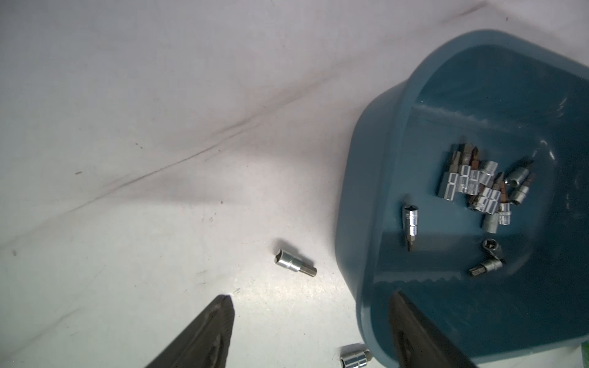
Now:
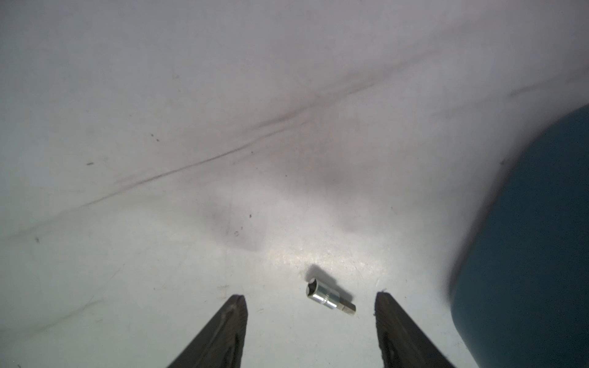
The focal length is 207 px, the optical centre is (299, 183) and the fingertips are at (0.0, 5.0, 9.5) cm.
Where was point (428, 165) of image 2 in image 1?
[346, 148]
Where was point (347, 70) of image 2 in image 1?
[281, 88]
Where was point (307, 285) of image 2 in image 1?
[275, 256]
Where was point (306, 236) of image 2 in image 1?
[268, 214]
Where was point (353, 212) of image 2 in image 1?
[302, 189]
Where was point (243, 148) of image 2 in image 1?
[212, 148]
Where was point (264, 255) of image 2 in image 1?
[236, 235]
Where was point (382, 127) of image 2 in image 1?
[311, 124]
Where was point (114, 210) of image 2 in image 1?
[99, 213]
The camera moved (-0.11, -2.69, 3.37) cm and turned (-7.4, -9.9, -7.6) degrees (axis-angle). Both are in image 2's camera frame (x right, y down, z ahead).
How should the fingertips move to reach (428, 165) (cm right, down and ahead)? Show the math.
Same point in image 1: (346, 148)
Lens distortion: small
With the camera's turn undone = (346, 148) rotated by (7.4, 9.9, 7.6) degrees = (394, 126)
Parallax in y = 126 - 165 = -39 px
Pixels from centre = 126 - 183 = -57 px
Depth = (focal length * move down - pixels from centre * move ahead) / parallax = (207 * (-2.69) - (-57) * 3.37) / (-39) = (-556.83 - (-192.09)) / (-39) = -364.74 / (-39) = 9.4 cm
Right of the camera = (x - centre x) * depth / focal length = (428 - 299) * 9.4 / 207 = 5.9 cm
Down from the camera = (y - centre y) * depth / focal length = (165 - 183) * 9.4 / 207 = -0.8 cm
Offset = (right, down, depth) - fingertips = (5.9, -0.8, 9.4) - (0.0, 5.0, 9.5) = (5.9, -5.8, -0.1) cm
Between the fingers? no
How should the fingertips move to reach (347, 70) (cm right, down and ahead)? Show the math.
Same point in image 1: (281, 88)
Lens distortion: small, but non-square pixels can throw off triangulation
Estimated depth ~ 8.6 cm
Right of the camera ~ 2.0 cm
Down from the camera ~ -4.4 cm
Offset = (right, down, depth) - fingertips = (2.0, -4.4, 8.6) - (0.0, 5.0, 9.5) = (2.0, -9.4, -0.9) cm
Between the fingers? no
